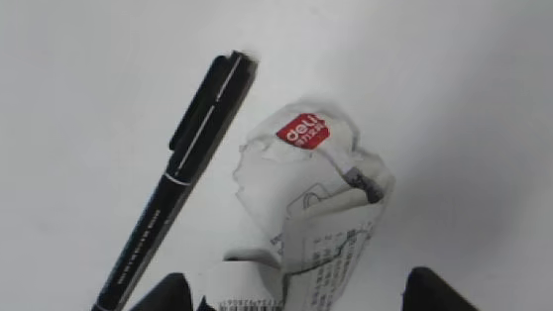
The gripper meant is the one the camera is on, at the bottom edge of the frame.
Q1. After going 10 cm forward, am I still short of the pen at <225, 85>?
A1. no

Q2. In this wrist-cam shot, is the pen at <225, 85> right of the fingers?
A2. no

